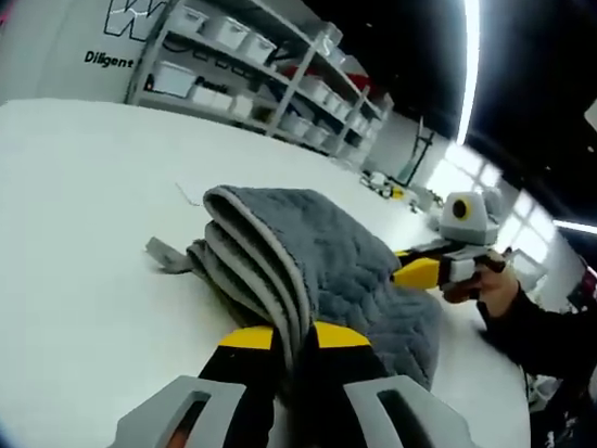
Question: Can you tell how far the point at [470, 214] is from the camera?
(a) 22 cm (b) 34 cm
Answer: (a) 22 cm

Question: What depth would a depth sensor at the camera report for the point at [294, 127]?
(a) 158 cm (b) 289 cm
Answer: (b) 289 cm

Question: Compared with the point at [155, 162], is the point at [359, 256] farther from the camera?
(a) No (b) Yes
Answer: (a) No

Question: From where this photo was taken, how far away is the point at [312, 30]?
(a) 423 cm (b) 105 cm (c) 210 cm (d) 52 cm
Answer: (c) 210 cm

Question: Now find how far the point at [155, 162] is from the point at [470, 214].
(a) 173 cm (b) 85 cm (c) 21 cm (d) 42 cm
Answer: (d) 42 cm

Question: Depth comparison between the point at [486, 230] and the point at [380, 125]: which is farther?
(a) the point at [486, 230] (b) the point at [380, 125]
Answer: (b) the point at [380, 125]

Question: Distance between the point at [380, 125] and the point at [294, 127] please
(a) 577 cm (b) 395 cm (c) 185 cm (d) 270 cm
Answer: (d) 270 cm

